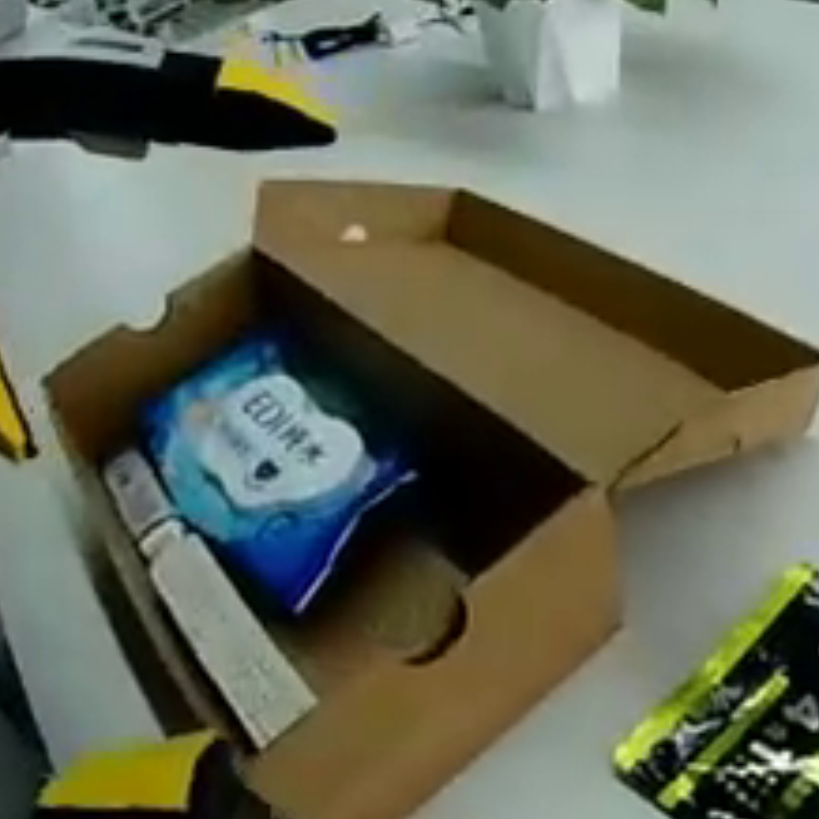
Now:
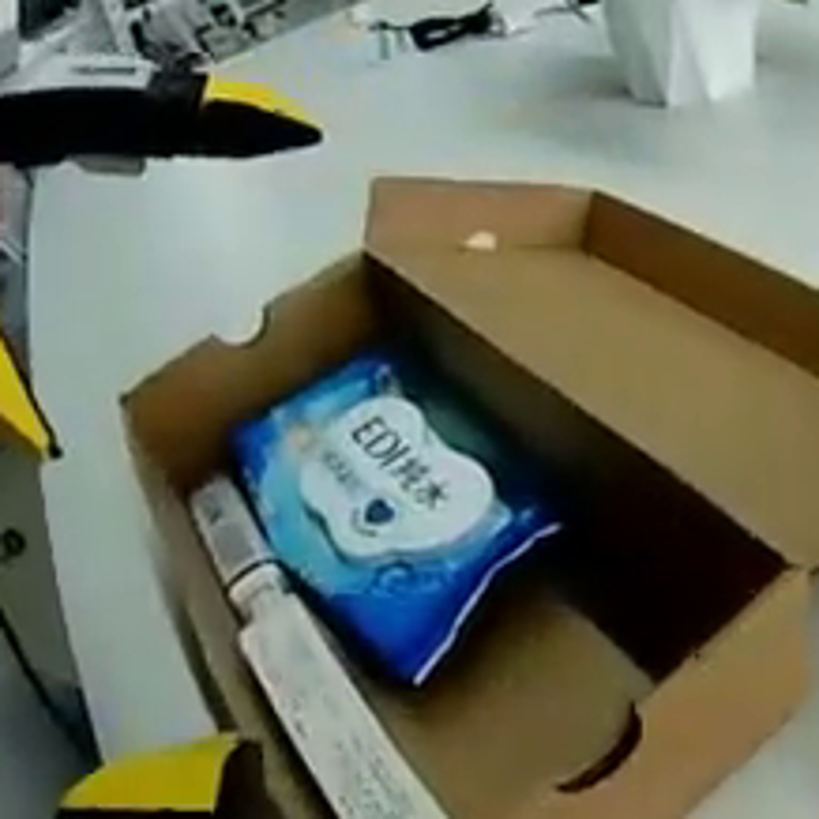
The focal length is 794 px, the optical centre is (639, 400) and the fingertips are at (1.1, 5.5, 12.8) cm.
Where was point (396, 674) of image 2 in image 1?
[283, 603]
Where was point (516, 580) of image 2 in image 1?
[381, 520]
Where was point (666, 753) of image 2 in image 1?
[493, 639]
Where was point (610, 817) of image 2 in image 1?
[450, 696]
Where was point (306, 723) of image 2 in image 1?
[202, 630]
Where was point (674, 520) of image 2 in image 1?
[503, 455]
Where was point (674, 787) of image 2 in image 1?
[504, 675]
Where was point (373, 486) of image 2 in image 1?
[262, 449]
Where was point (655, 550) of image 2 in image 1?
[493, 487]
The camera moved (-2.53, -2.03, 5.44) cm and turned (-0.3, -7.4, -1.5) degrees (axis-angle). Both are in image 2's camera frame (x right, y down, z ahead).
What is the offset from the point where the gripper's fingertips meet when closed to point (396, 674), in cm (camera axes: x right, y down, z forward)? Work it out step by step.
In image 1: (283, 603)
Lens distortion: significant, but it mostly cancels in the depth
With the camera's turn undone = (283, 603) rotated by (0.3, 7.4, 1.5) degrees = (396, 581)
Shift in y = 581 - 674 = -93 px
Pixels from centre = 581 - 400 = 181 px
Depth = (focal length * move down - pixels from centre * move ahead) / shift = (794 * (-2.03) - 181 * 5.44) / (-93) = (-1611.82 - 984.64) / (-93) = -2596.46 / (-93) = 27.9 cm
Right of the camera ~ -9.3 cm
Down from the camera ~ 10.5 cm
From the fingertips = (right, down, depth) - fingertips = (-9.3, 10.5, 27.9) - (1.1, 5.5, 12.8) = (-10.4, 5.0, 15.1) cm
Between the fingers? no
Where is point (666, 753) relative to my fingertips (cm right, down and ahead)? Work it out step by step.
In image 1: (493, 639)
Lens distortion: too large to triangulate
Depth ~ 20.7 cm
Right of the camera ~ 0.8 cm
Down from the camera ~ 9.9 cm
From the fingertips = (right, down, depth) - fingertips = (0.8, 9.9, 20.7) - (1.1, 5.5, 12.8) = (-0.3, 4.4, 7.9) cm
Between the fingers? no
